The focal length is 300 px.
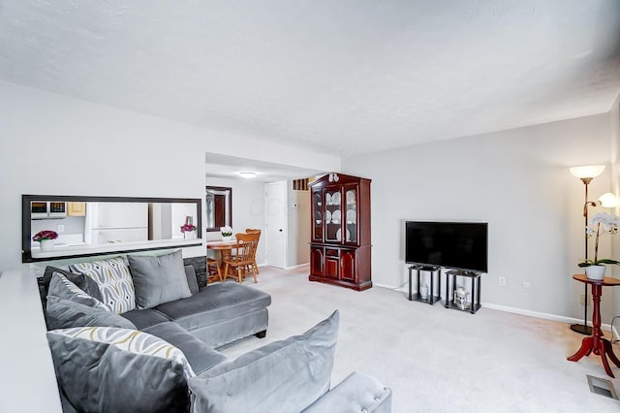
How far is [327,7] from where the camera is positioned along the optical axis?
59.2 inches

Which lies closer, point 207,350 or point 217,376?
point 217,376

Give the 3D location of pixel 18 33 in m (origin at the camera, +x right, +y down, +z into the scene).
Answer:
(-1.70, -1.01, 1.74)

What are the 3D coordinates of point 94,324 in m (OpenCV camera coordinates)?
(-0.93, 0.51, 1.29)

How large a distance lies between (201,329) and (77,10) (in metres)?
2.35

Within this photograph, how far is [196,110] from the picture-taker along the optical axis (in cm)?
306

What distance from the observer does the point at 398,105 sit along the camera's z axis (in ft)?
9.63

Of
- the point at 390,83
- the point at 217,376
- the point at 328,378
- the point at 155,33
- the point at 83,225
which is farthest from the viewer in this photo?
the point at 83,225

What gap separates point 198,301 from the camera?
278 centimetres

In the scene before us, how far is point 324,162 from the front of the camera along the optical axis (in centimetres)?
550

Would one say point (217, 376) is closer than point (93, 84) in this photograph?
Yes

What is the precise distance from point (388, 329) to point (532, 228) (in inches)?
88.3

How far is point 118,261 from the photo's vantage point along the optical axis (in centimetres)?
274

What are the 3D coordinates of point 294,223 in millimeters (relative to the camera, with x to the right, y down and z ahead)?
(-379, 402, 7070)

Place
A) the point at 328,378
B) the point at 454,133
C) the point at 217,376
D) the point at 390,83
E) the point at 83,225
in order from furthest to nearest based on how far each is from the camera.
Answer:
the point at 454,133 > the point at 83,225 > the point at 390,83 > the point at 328,378 > the point at 217,376

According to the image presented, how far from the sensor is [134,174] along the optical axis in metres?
3.15

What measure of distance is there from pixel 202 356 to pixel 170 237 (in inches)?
83.1

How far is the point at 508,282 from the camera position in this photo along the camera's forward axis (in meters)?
3.92

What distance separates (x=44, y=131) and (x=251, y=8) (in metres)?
2.35

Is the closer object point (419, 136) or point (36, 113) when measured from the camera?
point (36, 113)

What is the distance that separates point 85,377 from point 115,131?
2.73 m

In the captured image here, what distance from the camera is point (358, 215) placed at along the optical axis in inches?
201

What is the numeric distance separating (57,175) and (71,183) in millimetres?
116
